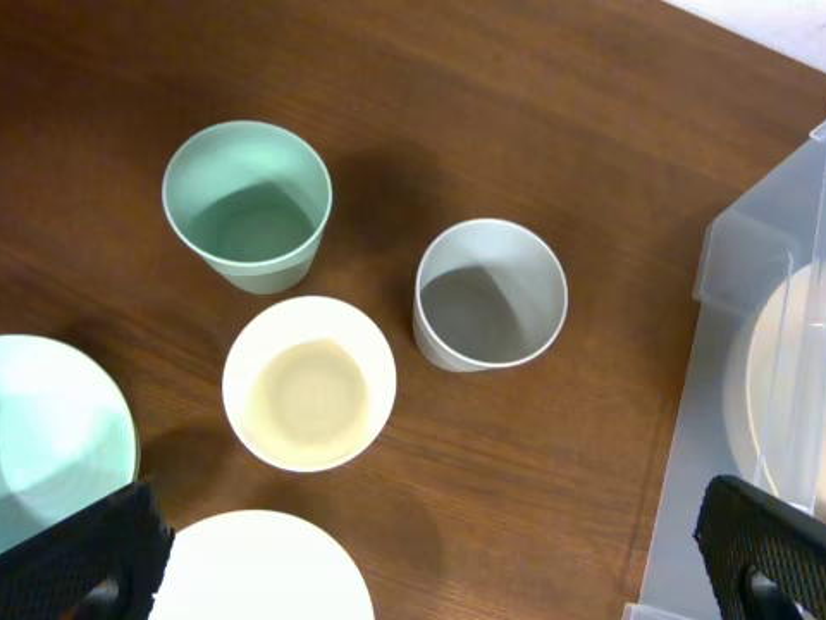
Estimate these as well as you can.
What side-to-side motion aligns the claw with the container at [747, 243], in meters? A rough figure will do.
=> Estimate: 0.19 meters right.
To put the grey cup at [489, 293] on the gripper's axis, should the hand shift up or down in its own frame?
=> You'd move down.
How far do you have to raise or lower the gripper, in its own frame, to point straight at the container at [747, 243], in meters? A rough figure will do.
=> Move the gripper 0.04 meters down.
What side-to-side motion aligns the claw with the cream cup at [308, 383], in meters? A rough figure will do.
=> Estimate: 0.07 meters left.
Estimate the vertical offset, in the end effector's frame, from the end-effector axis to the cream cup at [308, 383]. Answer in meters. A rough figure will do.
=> Shift 0.11 meters down.
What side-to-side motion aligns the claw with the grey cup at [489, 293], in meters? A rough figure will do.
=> Estimate: 0.03 meters right.
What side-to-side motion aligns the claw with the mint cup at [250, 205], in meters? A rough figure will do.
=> Estimate: 0.11 meters left.
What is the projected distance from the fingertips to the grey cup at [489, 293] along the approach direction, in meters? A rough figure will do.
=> 0.25 meters from the fingertips.
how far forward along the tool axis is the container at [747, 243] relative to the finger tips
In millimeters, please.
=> Something like 259 millimeters.
